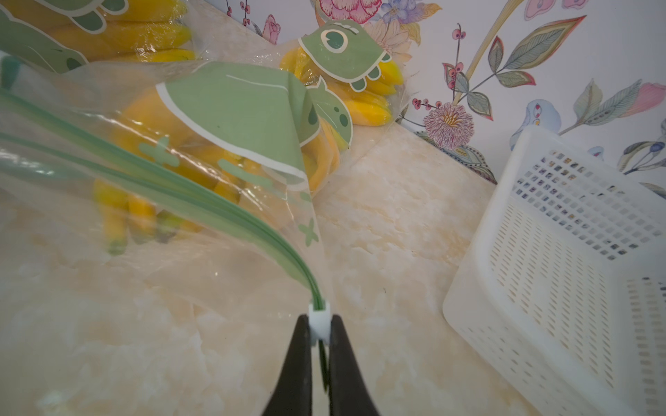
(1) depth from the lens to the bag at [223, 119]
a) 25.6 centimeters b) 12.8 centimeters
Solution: b
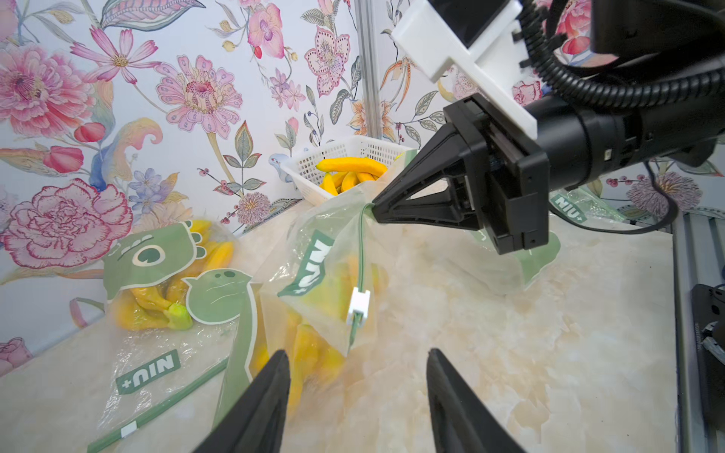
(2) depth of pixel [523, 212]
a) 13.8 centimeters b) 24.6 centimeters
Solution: a
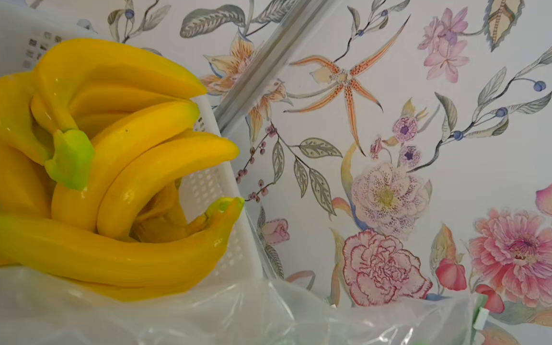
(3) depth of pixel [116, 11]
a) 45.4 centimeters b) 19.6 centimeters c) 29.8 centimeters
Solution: a
